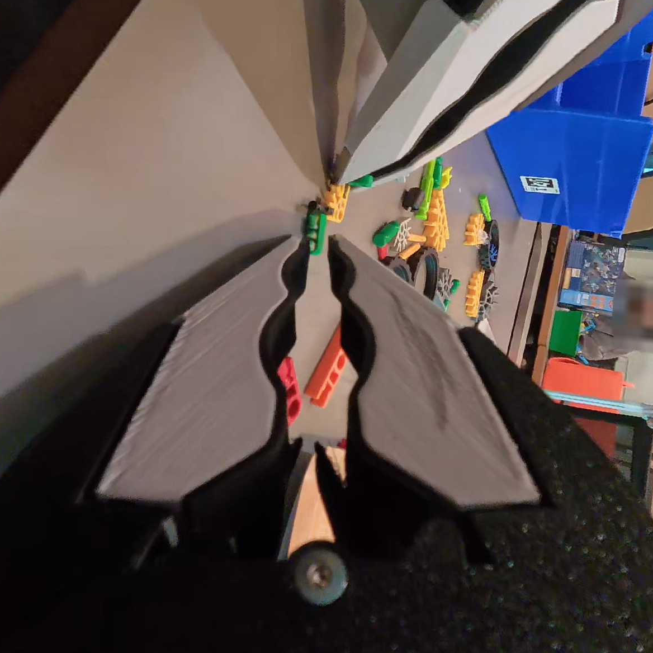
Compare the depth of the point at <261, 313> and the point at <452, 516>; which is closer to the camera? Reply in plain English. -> Between the point at <261, 313> and the point at <452, 516>, the one closer to the camera is the point at <452, 516>.
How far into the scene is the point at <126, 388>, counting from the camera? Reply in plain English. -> The photo places the point at <126, 388> at a depth of 82 millimetres.
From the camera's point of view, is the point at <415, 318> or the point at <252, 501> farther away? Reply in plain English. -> Between the point at <415, 318> and the point at <252, 501>, the one that lies farther from the camera is the point at <415, 318>.
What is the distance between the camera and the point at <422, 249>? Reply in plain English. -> Looking through the camera, the point at <422, 249> is about 243 millimetres away.
